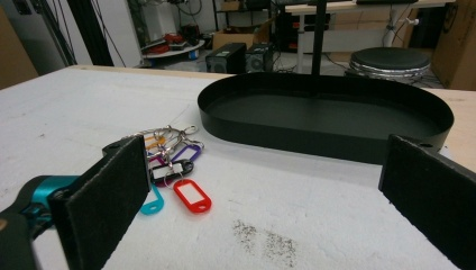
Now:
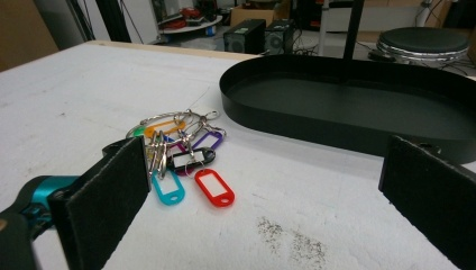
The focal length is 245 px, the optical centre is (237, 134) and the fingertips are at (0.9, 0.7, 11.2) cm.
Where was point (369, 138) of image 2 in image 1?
[336, 144]
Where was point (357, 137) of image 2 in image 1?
[325, 143]
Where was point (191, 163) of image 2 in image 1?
[169, 174]
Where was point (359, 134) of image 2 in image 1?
[326, 140]
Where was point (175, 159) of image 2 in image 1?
[154, 171]
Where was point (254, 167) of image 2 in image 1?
[230, 175]
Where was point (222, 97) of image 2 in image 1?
[201, 113]
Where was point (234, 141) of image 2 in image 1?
[211, 152]
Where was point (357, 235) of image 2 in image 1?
[325, 230]
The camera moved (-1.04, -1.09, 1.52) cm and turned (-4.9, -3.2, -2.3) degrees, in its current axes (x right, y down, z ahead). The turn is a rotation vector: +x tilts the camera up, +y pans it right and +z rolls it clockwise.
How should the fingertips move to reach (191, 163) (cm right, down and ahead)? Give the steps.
Match in image 1: (169, 174)
Lens distortion: small
Corrected for the turn = (169, 174) rotated by (4.9, 3.2, 2.3) degrees = (183, 150)
Shift in y = 150 - 163 = -13 px
Pixels from centre = 150 - 134 = 16 px
Depth = (focal length * move down - pixels from centre * move ahead) / shift = (245 * (-1.09) - 16 * 1.52) / (-13) = (-267.05 - 24.32) / (-13) = -291.37 / (-13) = 22.4 cm
Right of the camera = (x - centre x) * depth / focal length = (191 - 237) * 22.4 / 245 = -4.2 cm
Down from the camera = (y - centre y) * depth / focal length = (163 - 134) * 22.4 / 245 = 2.7 cm
Offset = (right, down, depth) - fingertips = (-4.2, 2.7, 22.4) - (0.9, 0.7, 11.2) = (-5.1, 2.0, 11.2) cm
Between the fingers? no
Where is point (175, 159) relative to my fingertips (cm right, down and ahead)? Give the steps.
Match in image 1: (154, 171)
Lens distortion: small, but the point shifts too little to triangulate reliably
Estimated depth: about 23.9 cm
Right of the camera = (x - centre x) * depth / focal length = (175 - 237) * 23.9 / 245 = -6.0 cm
Down from the camera = (y - centre y) * depth / focal length = (159 - 134) * 23.9 / 245 = 2.4 cm
Offset = (right, down, depth) - fingertips = (-6.0, 2.4, 23.9) - (0.9, 0.7, 11.2) = (-6.9, 1.7, 12.7) cm
Between the fingers? no
